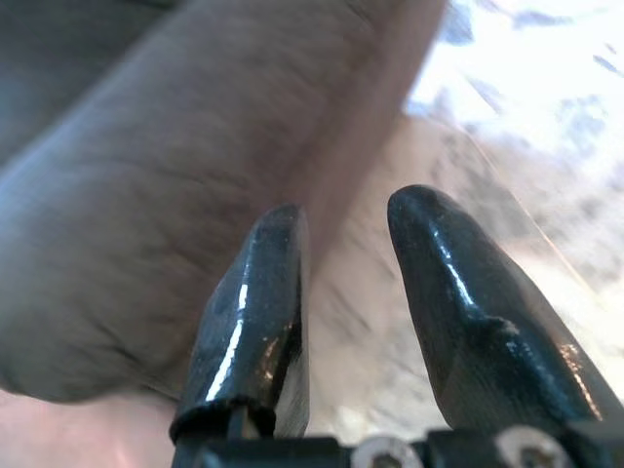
From the viewpoint of this photo, point x=605, y=344 is 27 in away.
In camera coordinates, point x=152, y=193 has a depth of 11 in.
The actual distance between point x=607, y=260 and point x=560, y=78 is close to 22 in.
From the lens, point x=181, y=273 is about 11 in away.
In camera coordinates, point x=560, y=78 has a depth of 41 in.
Looking at point x=57, y=281 and point x=530, y=222, the one further back is point x=530, y=222.
Along the camera's viewing axis, point x=607, y=260 is 30 in out.
The Euclidean distance from point x=57, y=281 to point x=181, y=273 measures 3 in.
